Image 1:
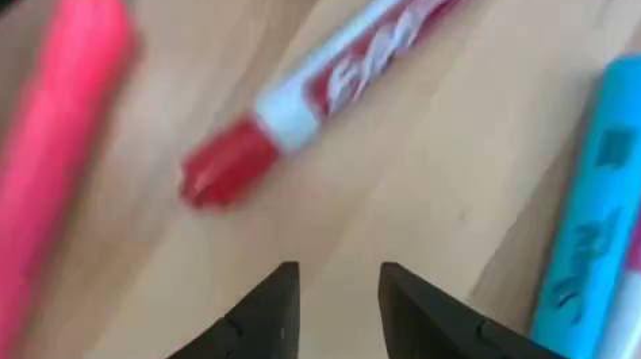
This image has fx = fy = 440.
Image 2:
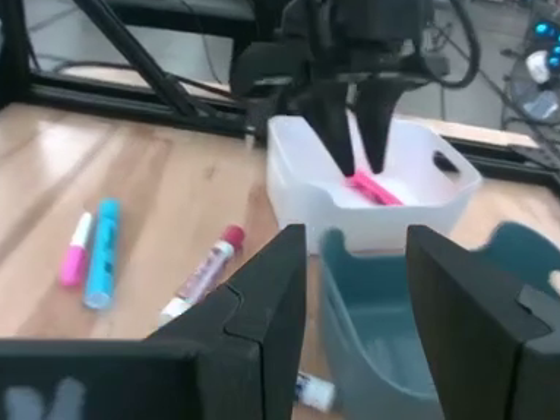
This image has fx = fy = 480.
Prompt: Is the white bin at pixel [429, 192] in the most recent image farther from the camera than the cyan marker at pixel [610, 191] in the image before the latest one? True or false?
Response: true

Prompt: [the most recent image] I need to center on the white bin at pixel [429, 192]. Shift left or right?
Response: right

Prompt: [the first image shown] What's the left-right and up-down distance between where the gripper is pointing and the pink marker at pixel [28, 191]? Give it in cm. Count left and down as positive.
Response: (8.5, -1.9)

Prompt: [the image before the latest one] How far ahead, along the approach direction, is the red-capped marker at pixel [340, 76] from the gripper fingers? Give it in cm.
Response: 3.2

